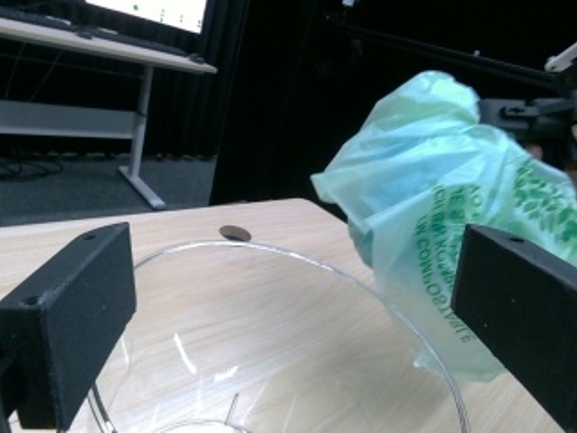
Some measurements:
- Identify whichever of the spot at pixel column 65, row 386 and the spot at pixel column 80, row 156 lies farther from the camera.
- the spot at pixel column 80, row 156
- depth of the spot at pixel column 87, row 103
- 6.5 ft
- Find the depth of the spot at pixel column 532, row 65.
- 3.8 ft
